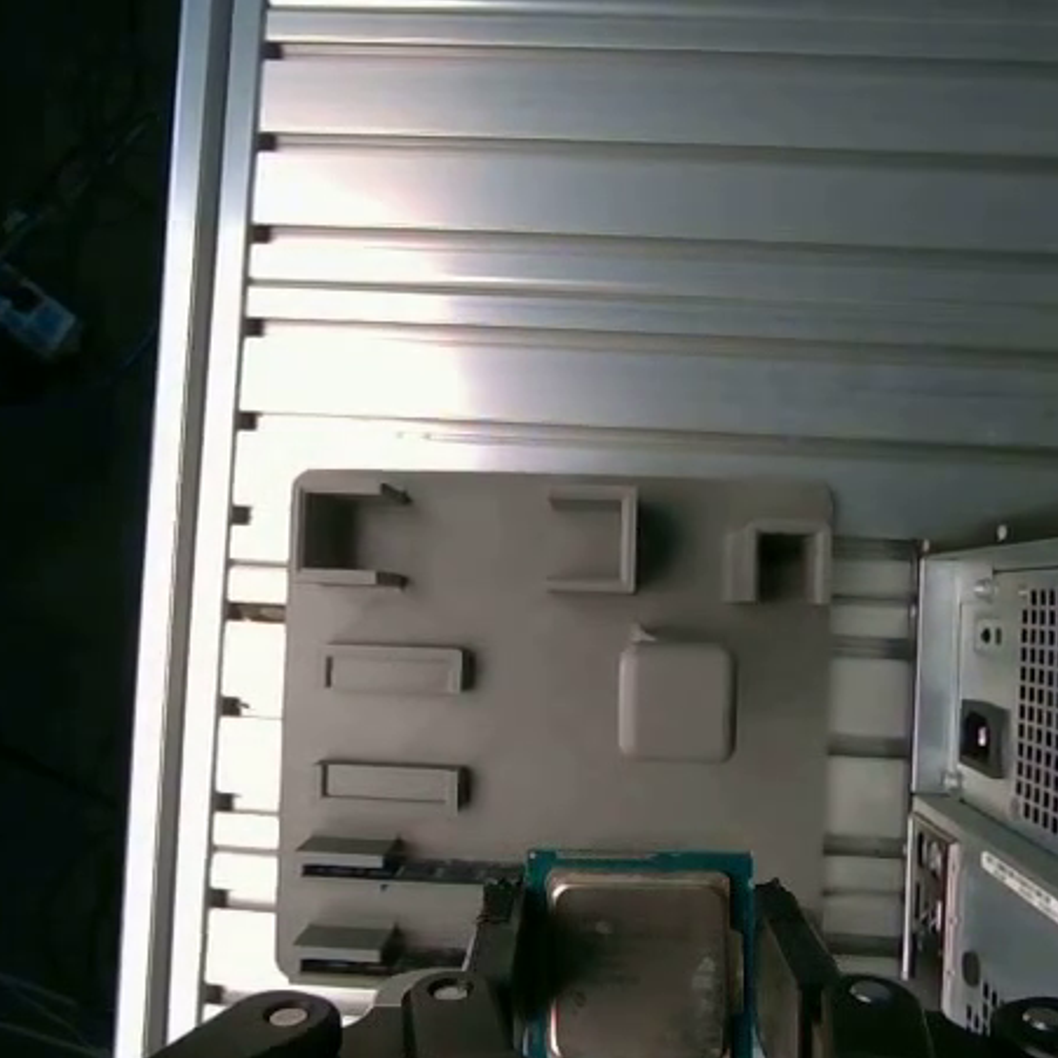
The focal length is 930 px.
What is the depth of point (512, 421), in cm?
38.4
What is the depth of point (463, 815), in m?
0.374
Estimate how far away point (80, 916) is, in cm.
124.7
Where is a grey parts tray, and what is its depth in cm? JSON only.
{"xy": [540, 662], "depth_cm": 37.3}
